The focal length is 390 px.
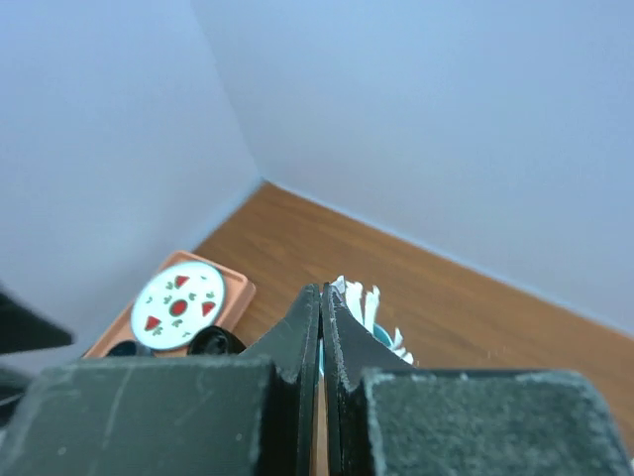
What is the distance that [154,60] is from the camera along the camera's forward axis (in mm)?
733

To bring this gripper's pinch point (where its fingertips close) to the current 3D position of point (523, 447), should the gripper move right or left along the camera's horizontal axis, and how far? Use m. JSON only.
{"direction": "right", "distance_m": 0.017}

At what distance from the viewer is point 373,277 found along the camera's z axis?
793mm

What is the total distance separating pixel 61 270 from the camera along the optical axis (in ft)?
2.48

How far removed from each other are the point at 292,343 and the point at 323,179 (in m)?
0.82

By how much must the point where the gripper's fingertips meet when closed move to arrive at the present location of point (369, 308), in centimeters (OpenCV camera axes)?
(6.4, 7.4, 40.7)

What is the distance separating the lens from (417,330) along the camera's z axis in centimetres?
70.2

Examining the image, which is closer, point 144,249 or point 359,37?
point 359,37

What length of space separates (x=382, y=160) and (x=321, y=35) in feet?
0.77

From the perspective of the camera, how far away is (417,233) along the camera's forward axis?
80.0 cm

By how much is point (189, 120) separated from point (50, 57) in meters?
0.27

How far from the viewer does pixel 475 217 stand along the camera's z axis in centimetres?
66.7

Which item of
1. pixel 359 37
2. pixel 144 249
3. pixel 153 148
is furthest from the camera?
pixel 144 249

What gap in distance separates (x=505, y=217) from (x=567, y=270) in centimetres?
12.8

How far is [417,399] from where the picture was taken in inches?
1.26

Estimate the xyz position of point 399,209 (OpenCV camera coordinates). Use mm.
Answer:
(150, -69, 784)

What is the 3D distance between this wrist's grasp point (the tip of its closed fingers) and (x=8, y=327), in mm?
377

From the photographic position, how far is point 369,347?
87 mm

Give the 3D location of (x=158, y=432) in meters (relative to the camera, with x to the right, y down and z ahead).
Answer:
(-0.013, 0.015, 0.030)

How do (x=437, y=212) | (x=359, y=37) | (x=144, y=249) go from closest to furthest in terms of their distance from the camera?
(x=359, y=37)
(x=437, y=212)
(x=144, y=249)

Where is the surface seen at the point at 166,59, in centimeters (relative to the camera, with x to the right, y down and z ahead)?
(-30.8, -35.8, 75.2)

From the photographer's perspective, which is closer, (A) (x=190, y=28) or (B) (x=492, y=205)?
(B) (x=492, y=205)

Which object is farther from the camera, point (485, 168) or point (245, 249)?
point (245, 249)

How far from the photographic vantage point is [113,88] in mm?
698

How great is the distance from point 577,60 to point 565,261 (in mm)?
315

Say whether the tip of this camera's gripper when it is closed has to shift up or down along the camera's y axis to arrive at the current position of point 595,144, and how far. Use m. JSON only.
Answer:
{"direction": "up", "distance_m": 0.137}

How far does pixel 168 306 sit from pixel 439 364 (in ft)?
2.82
